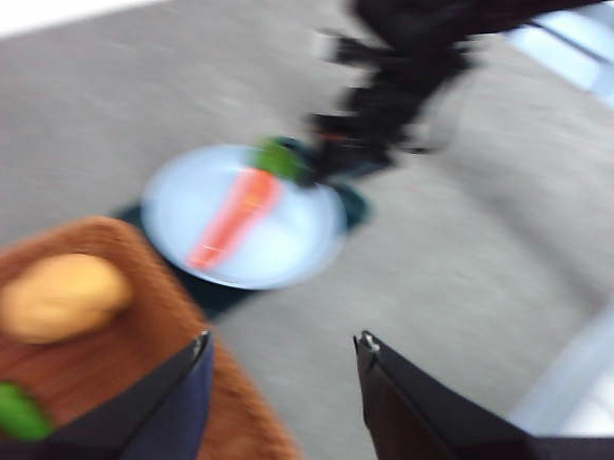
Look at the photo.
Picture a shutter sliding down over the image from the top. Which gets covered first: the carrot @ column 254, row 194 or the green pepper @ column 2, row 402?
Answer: the carrot
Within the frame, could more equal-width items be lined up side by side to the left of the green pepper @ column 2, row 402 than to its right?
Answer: no
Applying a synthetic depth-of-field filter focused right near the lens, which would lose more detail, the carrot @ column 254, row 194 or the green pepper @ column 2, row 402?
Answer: the carrot
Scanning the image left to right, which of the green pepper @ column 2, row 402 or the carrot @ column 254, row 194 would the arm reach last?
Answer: the carrot
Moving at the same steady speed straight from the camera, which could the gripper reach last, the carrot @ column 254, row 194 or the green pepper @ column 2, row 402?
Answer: the carrot
